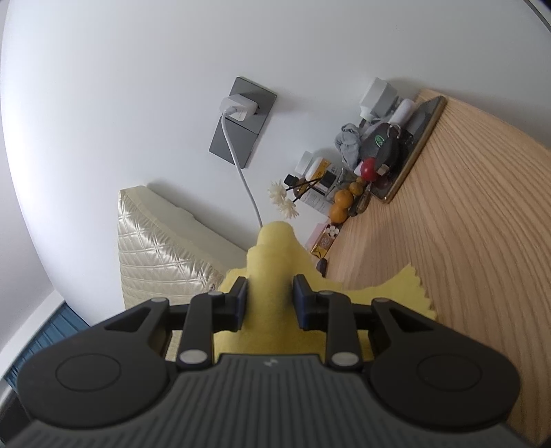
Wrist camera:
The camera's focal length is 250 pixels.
What depth would a depth sensor at the camera report for the spot at (358, 317)? Around 85 mm
Looking at this photo, what's the depth of the spot at (291, 294)? Around 125 mm
The spot at (186, 46) from the spot at (298, 60), distance? Around 231 mm
the camera and the spot at (132, 119) less than 1100 mm apart? Yes
